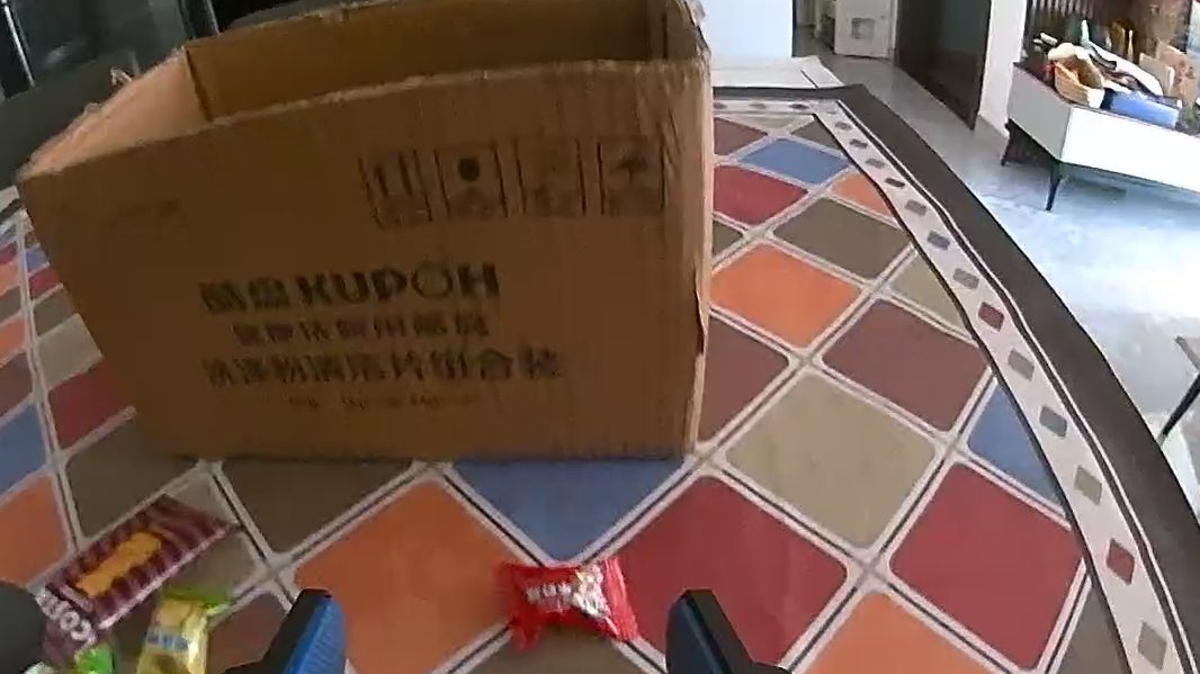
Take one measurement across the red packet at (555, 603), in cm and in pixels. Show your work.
Physical size ≈ 3.8 cm
Endpoints: (507, 607), (629, 599)
Apparent size = sqrt((629 - 507)^2 + (607 - 599)^2) = 122 px
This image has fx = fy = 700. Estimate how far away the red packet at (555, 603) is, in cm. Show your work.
Depth = focal length * physical size / apparent size = 700 * 3.8 / 122 = 21.8 cm
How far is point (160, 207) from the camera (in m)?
0.19
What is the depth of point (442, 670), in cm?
20.6
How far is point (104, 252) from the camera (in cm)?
20.5
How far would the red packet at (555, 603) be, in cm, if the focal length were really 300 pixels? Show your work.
Depth = focal length * physical size / apparent size = 300 * 3.8 / 122 = 9.3 cm
